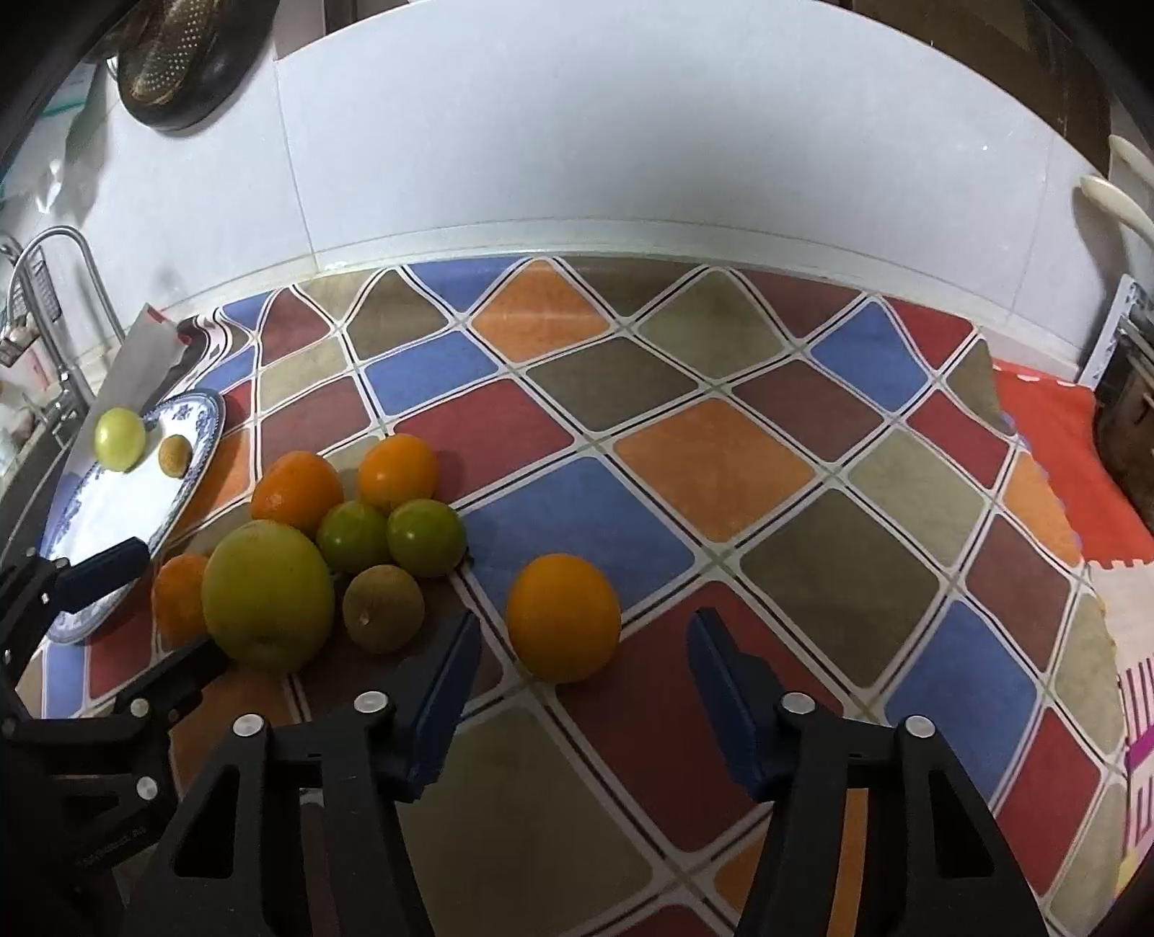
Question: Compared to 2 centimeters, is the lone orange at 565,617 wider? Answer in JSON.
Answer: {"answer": true}

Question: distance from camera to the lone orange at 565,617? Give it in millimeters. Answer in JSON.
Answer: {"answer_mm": 115}

